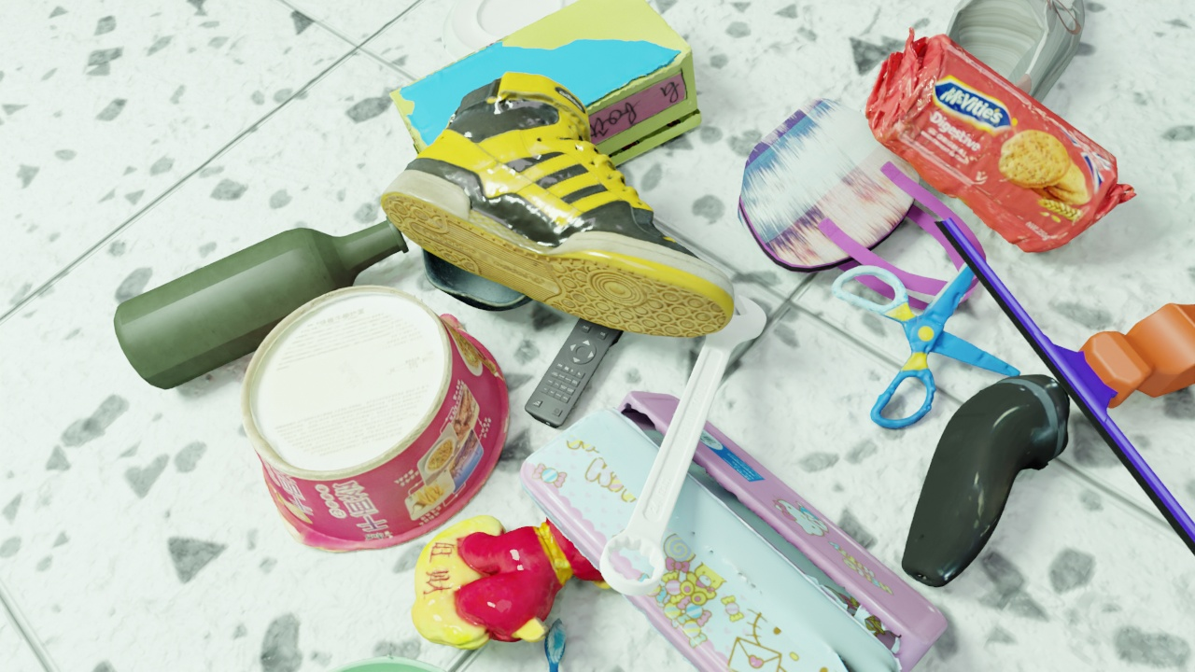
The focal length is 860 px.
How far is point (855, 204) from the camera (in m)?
0.562
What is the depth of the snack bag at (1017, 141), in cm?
56.8
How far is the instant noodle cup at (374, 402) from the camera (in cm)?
56.5
